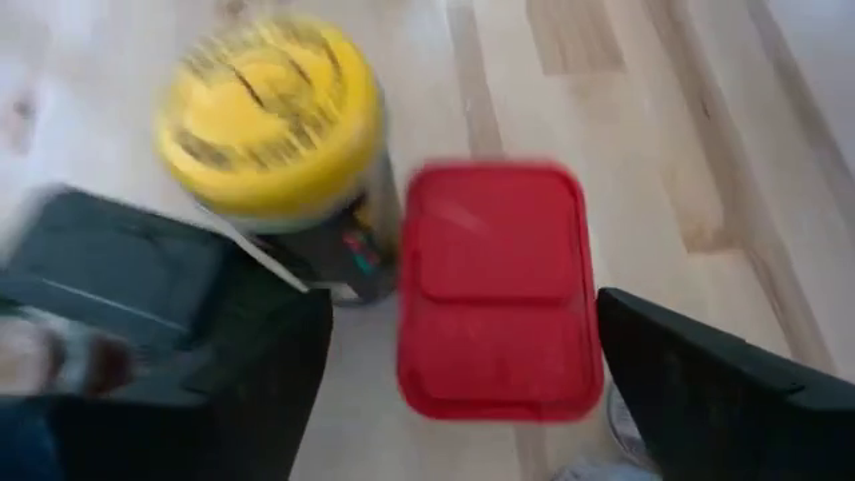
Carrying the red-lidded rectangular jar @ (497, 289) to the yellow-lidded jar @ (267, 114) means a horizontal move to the left in the frame.
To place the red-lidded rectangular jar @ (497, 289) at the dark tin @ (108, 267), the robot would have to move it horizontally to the left in the image.
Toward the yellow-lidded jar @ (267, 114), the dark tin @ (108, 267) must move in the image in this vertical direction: up.
